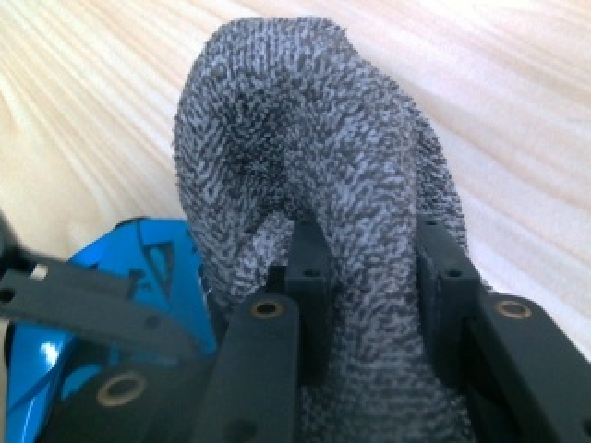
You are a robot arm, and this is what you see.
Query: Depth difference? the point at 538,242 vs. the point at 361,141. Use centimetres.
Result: 4.4
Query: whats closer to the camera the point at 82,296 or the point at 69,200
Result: point at 82,296
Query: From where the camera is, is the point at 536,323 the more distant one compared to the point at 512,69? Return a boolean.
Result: false
